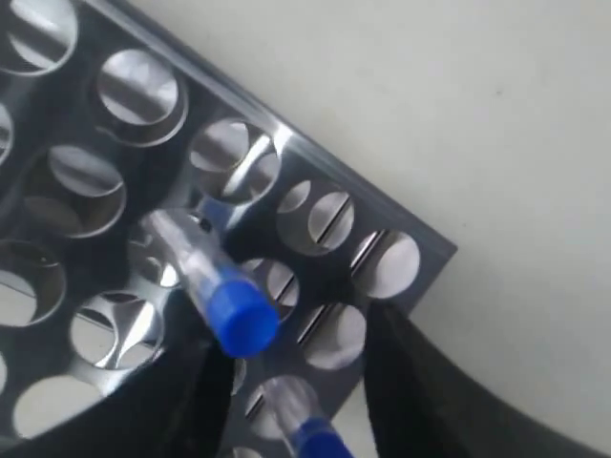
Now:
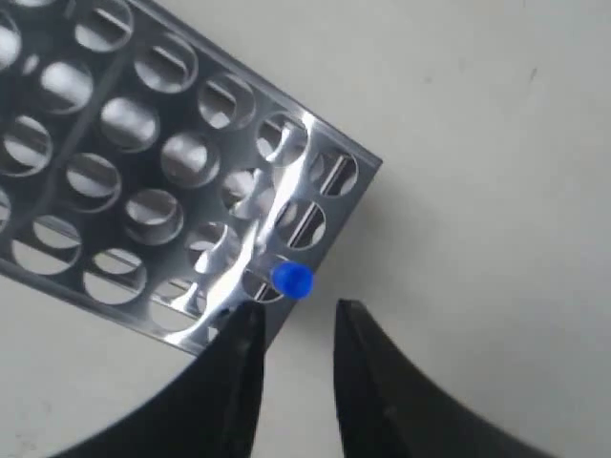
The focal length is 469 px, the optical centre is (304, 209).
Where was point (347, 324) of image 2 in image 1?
on the gripper
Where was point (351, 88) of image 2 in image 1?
[403, 107]
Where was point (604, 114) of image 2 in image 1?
out of view
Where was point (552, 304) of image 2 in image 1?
[604, 369]
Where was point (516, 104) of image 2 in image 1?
[603, 136]
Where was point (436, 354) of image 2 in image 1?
hidden
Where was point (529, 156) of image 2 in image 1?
[608, 200]
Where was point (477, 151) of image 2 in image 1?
[548, 191]
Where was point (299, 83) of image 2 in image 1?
[336, 98]
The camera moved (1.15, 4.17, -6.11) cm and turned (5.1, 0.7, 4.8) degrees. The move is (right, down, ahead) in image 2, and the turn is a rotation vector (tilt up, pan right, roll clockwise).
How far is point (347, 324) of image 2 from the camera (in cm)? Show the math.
Same point in image 1: it moves with the camera, so can't triangulate
Estimated depth ≈ 10.2 cm
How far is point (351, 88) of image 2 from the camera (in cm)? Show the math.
Same point in image 1: (403, 107)
Lens distortion: small
Without the rotation = (403, 107) rotated by (-5.1, -0.7, -4.8) degrees = (389, 143)
Disparity in y = 143 - 88 = 55 px
Pixels from centre = 143 - 209 = -66 px
Depth = (focal length * move down - pixels from centre * move ahead) / disparity = (469 * 4.17 - (-66) * (-6.11)) / 55 = (1955.73 - 403.26) / 55 = 1552.47 / 55 = 28.2 cm
